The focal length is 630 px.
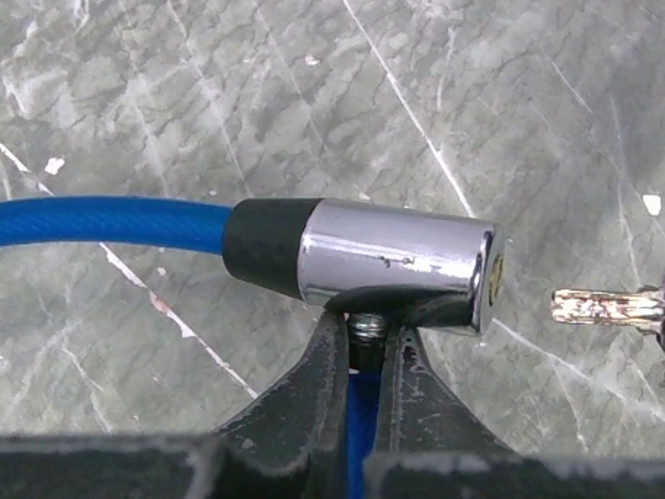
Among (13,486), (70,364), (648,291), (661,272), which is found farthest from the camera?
(661,272)

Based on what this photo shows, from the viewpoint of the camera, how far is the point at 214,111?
264mm

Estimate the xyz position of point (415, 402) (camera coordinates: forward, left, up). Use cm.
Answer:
(9.1, -1.2, -2.2)

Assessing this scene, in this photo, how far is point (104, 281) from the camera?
0.774ft

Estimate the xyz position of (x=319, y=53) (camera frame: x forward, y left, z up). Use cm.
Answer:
(27.8, 0.5, 8.6)

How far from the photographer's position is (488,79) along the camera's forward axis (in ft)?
0.91

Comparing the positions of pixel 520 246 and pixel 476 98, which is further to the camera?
pixel 476 98

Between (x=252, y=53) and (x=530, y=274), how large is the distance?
0.15 m

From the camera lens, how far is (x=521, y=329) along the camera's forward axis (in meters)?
0.23

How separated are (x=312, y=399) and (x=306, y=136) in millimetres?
182

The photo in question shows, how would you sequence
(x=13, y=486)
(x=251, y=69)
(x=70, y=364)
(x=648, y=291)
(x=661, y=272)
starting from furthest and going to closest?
1. (x=251, y=69)
2. (x=661, y=272)
3. (x=70, y=364)
4. (x=648, y=291)
5. (x=13, y=486)

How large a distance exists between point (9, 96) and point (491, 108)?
19.7 cm

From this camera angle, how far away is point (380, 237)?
12.7cm

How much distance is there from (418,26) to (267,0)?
0.227 ft

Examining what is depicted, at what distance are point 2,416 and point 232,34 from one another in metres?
0.17

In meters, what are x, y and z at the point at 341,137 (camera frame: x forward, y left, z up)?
(0.263, -0.004, 0.046)

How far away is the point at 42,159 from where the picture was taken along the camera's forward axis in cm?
25.3

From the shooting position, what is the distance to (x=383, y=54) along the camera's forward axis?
0.28 metres

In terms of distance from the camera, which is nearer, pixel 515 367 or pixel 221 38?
pixel 515 367

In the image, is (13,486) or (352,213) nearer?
(13,486)

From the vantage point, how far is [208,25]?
11.04 inches

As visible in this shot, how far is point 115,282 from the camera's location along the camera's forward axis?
236 millimetres

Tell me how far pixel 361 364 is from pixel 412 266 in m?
0.02
